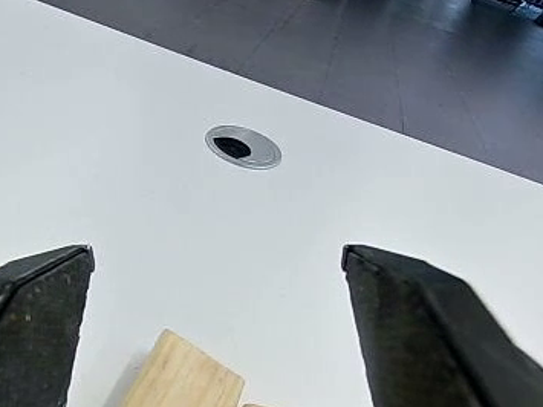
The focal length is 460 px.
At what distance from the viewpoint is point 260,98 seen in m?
0.425

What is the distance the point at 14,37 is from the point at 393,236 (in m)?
0.339

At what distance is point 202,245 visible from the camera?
24.6 cm

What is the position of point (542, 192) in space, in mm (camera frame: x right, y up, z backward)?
(237, 9, -441)

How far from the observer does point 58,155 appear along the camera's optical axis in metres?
0.268

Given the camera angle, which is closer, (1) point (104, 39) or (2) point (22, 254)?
(2) point (22, 254)

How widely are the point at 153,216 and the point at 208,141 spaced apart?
102mm

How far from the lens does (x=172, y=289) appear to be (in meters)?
0.213

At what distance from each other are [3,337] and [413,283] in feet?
0.205

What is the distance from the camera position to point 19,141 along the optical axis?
267 millimetres

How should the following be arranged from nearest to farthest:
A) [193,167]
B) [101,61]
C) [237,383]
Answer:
[237,383] < [193,167] < [101,61]

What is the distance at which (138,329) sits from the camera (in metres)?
0.190

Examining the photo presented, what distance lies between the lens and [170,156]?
30.6 cm

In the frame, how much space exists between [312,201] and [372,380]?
231mm

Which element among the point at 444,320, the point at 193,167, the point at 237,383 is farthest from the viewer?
the point at 193,167

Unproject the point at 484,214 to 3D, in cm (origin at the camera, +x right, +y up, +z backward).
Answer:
(16.1, -1.0, -37.5)

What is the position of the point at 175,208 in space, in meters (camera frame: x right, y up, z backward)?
(-0.056, -0.003, -0.262)

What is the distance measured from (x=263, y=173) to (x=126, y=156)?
3.70 inches

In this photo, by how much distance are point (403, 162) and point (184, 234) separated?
22.8 cm

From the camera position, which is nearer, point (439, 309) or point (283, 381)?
point (439, 309)

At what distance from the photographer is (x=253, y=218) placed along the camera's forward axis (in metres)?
0.280

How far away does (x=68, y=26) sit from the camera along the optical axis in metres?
0.424

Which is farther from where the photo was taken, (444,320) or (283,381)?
(283,381)
